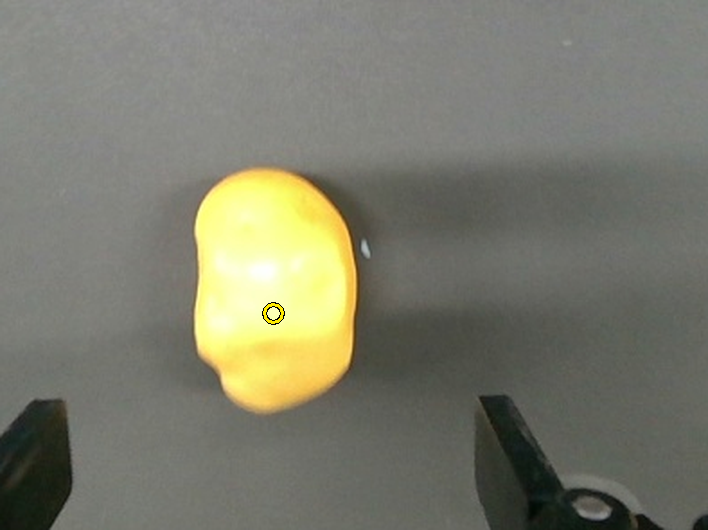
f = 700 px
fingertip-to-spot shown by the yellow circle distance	9 cm
